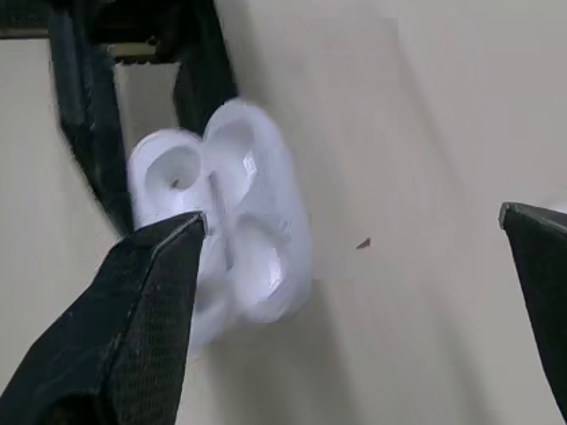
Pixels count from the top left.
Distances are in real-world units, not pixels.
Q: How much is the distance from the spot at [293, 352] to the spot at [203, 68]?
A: Approx. 10.8 cm
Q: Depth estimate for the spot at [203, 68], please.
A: Approx. 15.3 cm
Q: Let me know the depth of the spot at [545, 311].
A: Approx. 8.4 cm
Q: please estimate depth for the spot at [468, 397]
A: Approx. 19.7 cm
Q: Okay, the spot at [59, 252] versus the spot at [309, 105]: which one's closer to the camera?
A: The spot at [59, 252]
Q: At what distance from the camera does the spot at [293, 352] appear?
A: Approx. 20.1 cm
